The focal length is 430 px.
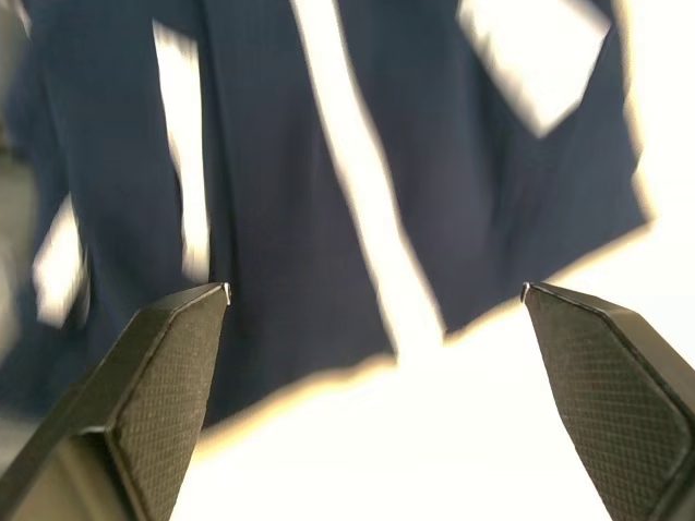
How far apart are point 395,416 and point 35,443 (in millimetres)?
168

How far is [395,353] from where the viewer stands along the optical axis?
0.206m

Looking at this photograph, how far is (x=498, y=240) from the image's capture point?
8.38 inches

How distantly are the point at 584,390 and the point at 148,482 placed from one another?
0.074 meters

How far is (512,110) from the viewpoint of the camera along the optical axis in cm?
21.8

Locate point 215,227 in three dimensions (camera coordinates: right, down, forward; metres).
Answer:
(-0.056, -0.014, 0.182)

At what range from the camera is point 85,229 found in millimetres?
175

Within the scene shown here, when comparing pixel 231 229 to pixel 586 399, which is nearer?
pixel 586 399

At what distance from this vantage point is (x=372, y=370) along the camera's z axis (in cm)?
20.4

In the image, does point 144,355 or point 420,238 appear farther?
point 420,238

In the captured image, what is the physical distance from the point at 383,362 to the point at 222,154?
11.9cm

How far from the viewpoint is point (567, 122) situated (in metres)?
0.221

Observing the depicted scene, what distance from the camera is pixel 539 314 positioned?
0.323ft

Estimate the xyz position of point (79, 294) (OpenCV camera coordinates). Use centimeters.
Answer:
(-11.0, 1.4, 17.4)

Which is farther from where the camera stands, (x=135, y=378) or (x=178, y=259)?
(x=178, y=259)

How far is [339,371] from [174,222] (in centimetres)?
9.9

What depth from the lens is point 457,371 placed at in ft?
0.679
